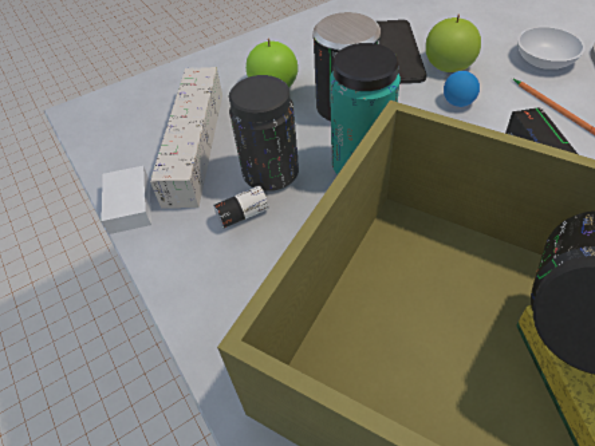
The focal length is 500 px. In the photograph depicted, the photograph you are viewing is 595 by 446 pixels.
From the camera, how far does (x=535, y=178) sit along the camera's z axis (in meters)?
0.402

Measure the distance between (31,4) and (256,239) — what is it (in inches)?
89.90

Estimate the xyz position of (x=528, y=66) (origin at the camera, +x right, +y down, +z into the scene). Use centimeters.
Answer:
(30.9, -21.0, 64.8)

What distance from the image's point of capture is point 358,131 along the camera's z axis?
18.57 inches

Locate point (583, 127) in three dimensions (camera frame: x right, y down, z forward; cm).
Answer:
(33.2, -11.1, 56.4)

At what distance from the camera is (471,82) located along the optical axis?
572 mm

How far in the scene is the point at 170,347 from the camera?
1.420 ft

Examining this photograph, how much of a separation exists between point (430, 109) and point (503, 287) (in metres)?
0.257

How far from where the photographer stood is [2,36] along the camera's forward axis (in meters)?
2.047

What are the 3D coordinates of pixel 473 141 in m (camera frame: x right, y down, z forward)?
(0.147, -0.068, 0.407)

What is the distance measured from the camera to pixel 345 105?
1.491 ft

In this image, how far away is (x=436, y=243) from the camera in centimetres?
47.7

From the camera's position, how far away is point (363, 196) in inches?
16.97

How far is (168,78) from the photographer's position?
2.230 feet
